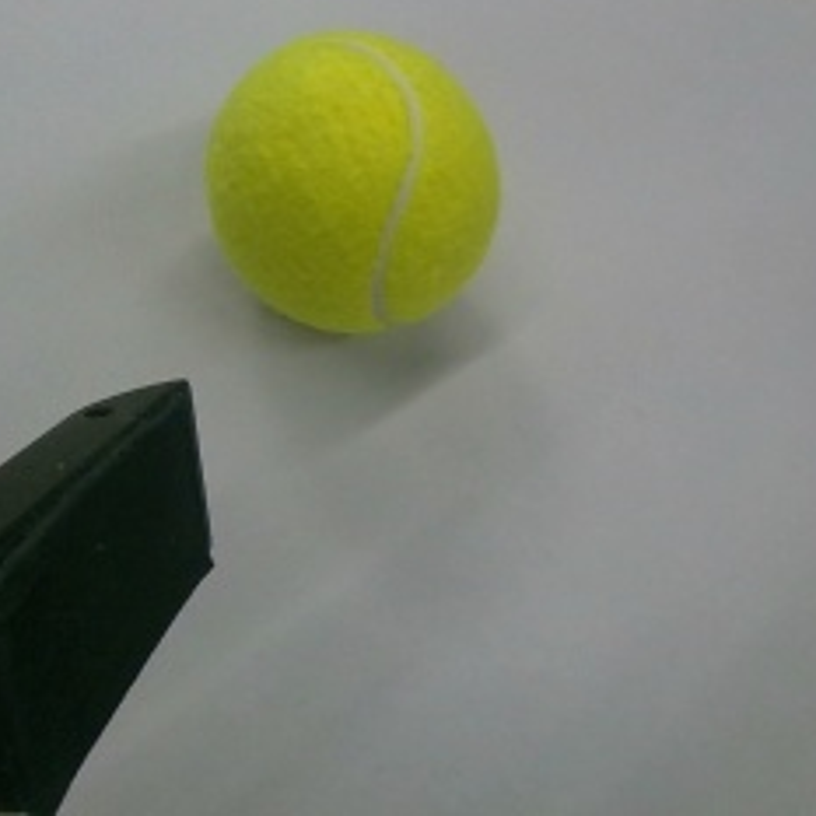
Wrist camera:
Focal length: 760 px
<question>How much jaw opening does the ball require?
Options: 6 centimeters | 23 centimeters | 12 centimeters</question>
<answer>6 centimeters</answer>
